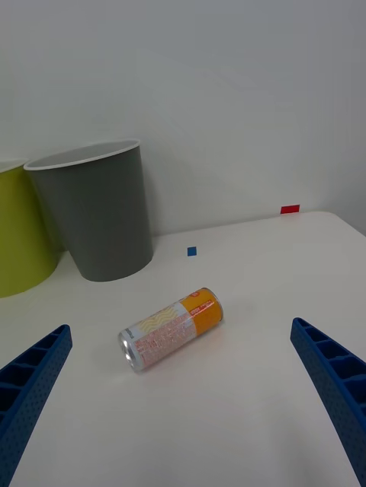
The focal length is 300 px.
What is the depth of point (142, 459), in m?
0.28
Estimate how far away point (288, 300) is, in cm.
44.0
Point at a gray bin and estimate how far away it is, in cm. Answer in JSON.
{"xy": [96, 214], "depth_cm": 49.9}
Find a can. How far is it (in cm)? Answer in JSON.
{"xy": [171, 329], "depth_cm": 36.5}
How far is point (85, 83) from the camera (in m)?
0.57
